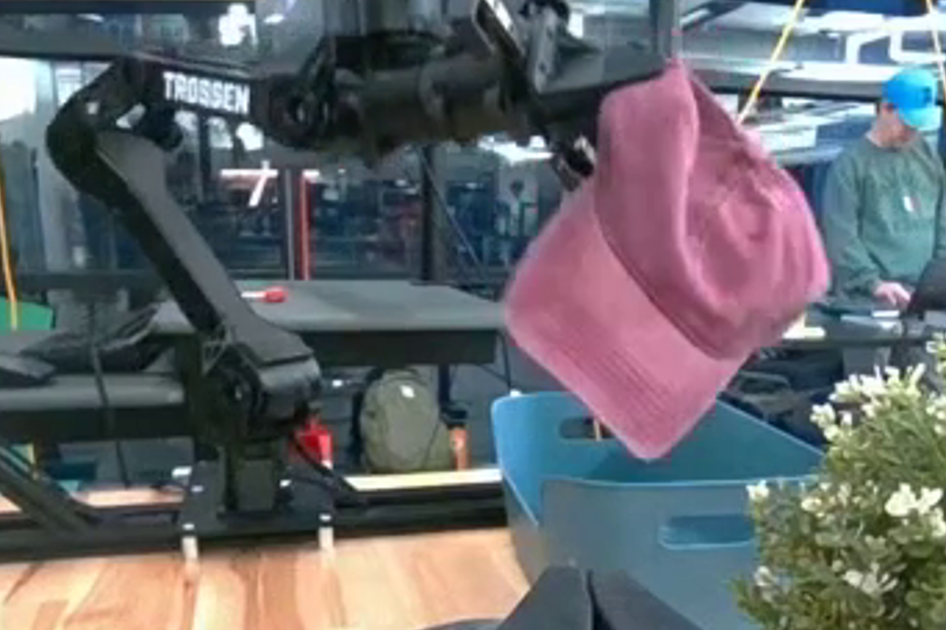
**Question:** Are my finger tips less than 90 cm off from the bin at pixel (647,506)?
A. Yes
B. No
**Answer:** A

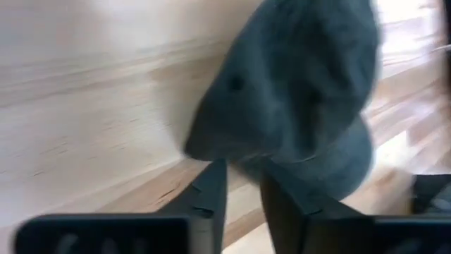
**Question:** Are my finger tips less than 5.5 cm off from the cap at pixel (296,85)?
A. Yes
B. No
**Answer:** B

